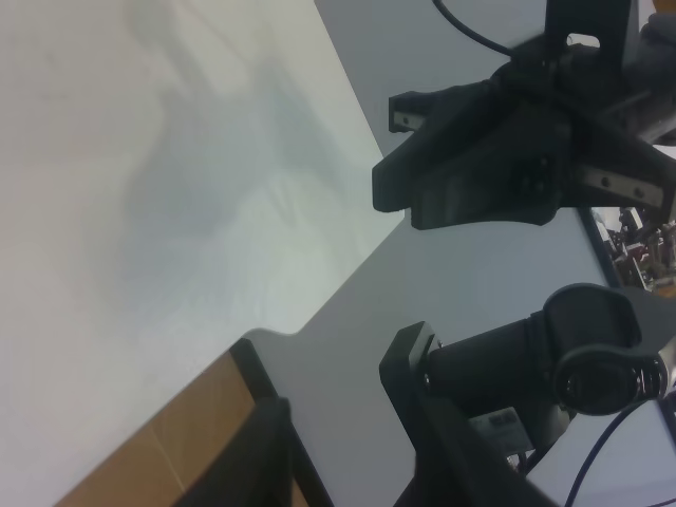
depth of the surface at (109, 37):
16.9 inches.
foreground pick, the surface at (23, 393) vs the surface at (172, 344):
The surface at (23, 393).
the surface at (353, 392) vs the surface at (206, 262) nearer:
The surface at (206, 262).
